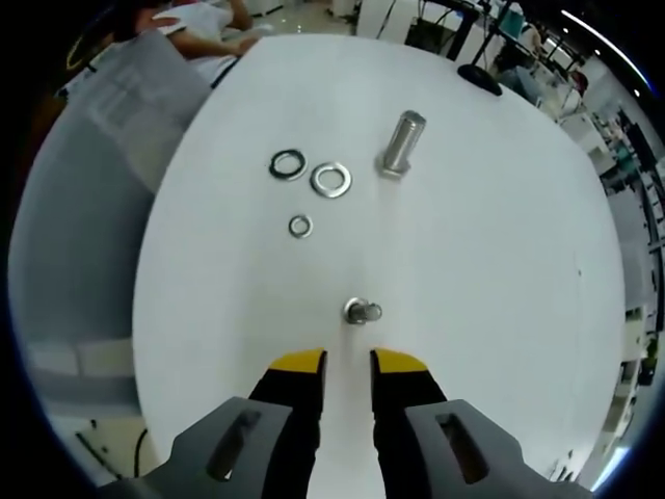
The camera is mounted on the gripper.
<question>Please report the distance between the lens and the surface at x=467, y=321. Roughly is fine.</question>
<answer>16 centimetres</answer>
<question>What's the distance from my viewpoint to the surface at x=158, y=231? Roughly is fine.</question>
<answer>16 centimetres</answer>
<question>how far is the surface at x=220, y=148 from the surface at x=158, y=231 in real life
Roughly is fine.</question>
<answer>10 centimetres</answer>
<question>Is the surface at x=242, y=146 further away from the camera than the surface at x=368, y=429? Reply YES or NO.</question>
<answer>YES</answer>
